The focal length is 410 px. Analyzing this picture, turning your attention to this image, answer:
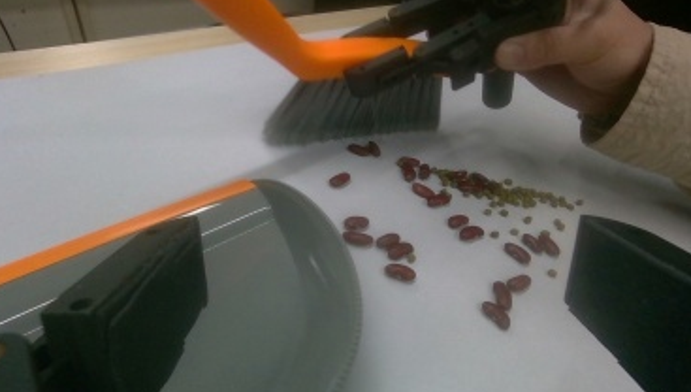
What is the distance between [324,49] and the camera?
24.3 cm

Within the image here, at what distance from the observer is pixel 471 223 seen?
0.257 metres

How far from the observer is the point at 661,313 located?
0.216 feet

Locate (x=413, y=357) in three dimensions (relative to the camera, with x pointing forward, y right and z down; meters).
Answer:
(0.182, 0.030, 0.072)

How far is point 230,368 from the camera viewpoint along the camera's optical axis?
0.539 ft

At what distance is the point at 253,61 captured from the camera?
1.269 feet

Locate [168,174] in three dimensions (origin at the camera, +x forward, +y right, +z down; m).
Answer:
(0.251, -0.109, -0.013)

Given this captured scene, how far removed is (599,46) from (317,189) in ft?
0.624

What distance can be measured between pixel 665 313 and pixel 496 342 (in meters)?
0.139

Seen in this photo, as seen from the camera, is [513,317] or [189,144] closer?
[513,317]

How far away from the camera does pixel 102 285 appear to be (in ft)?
0.215

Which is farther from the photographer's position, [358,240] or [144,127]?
[144,127]

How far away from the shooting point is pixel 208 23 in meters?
1.488

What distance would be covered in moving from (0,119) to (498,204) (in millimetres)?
333

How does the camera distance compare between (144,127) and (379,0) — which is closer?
(144,127)

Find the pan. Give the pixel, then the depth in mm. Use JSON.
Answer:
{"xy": [264, 291], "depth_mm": 194}

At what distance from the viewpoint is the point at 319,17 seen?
0.564 meters

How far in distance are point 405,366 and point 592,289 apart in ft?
0.373
